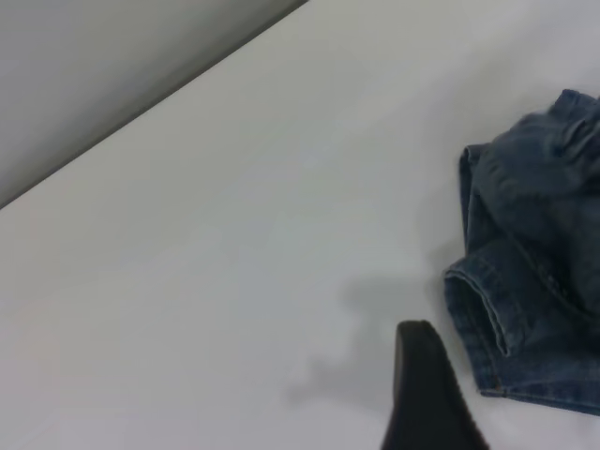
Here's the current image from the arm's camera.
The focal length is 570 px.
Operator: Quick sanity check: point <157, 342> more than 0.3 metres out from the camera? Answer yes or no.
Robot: yes
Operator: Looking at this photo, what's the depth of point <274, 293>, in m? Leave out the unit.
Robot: 0.404
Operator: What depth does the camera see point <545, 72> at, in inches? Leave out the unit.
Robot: 15.4
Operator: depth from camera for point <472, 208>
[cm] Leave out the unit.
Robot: 36.2
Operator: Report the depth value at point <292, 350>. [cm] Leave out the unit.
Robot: 38.8
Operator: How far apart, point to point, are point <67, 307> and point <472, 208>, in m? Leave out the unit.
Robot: 0.313
